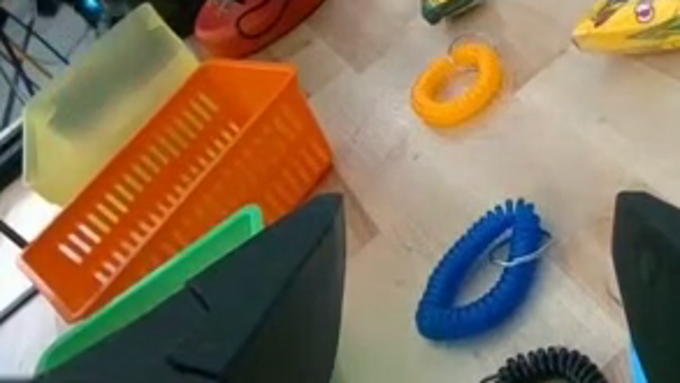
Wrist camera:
Operator: How far from the camera would you say the black coil at <555, 363> is? Answer in cm. Just the number.
Robot: 22.7
Operator: How long is the blue coil at <446, 321>? Answer in cm. Just the number.
Robot: 5.8
Operator: What distance is the orange tray at <230, 152> from the camera at? Answer in cm. Just the number.
Robot: 34.8
Operator: If I drew a straight line from the blue coil at <446, 321> to the black coil at <555, 363>, how long would it be? Answer in cm. Just the number.
Robot: 4.8
Operator: what depth is the blue coil at <446, 321> at
Answer in cm. Just the number.
Robot: 26.4
